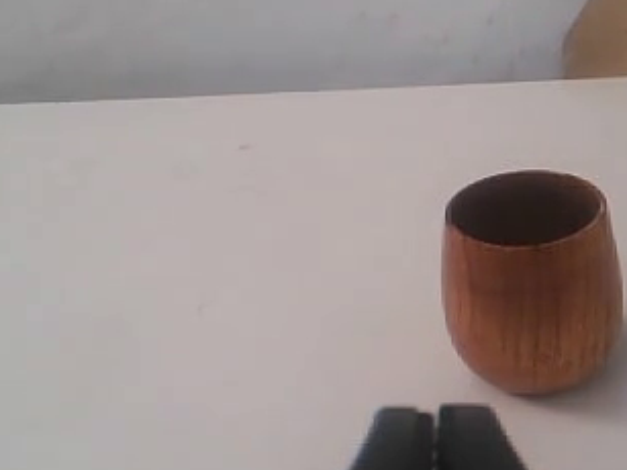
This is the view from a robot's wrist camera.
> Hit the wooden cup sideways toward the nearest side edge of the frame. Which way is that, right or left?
right
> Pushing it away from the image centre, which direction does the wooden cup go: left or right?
right
